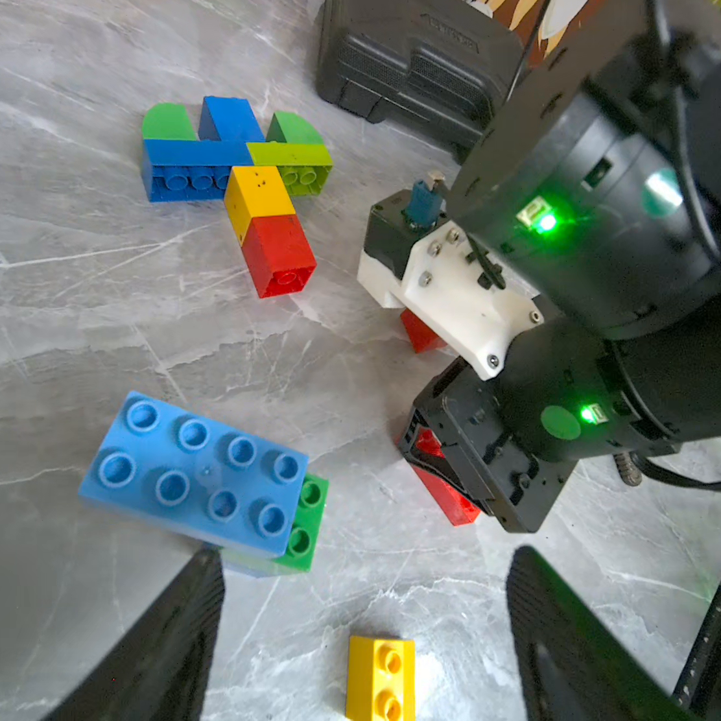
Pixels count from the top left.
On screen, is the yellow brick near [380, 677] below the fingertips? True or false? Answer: True.
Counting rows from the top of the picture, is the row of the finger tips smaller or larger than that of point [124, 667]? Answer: Smaller.
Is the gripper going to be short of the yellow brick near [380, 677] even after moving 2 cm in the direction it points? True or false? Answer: True.
